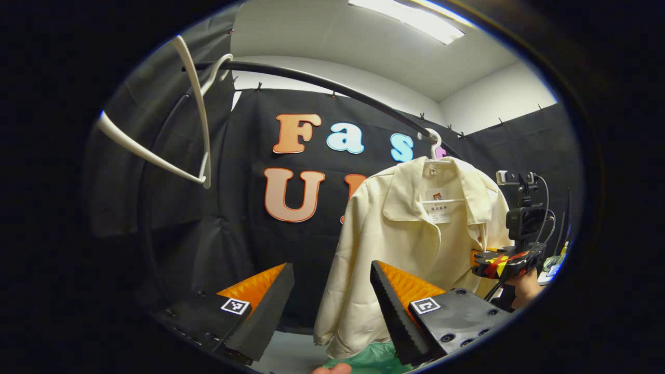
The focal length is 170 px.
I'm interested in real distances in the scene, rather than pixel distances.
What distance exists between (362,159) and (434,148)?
63.2cm

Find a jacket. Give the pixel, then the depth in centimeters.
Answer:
(395, 234), 32.6 centimeters

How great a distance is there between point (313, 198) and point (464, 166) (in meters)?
0.707

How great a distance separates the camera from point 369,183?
352 mm

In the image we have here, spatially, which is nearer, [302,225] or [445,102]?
[302,225]

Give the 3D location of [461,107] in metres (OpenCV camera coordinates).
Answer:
(1.889, -1.364, 1.596)

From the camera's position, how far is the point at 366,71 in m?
1.672

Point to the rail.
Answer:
(323, 80)

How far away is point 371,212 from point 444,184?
193 mm

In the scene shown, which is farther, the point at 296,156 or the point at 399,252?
the point at 296,156

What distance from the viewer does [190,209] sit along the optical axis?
1.867 feet

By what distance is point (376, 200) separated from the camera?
1.102 ft

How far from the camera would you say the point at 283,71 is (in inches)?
7.20

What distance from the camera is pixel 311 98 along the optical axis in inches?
39.26

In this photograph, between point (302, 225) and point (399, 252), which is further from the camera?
point (302, 225)

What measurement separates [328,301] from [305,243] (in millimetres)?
519

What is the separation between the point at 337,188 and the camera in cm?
88.2

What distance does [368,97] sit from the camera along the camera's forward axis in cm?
25.7

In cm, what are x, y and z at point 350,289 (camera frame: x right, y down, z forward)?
(4.0, 24.5, 29.7)
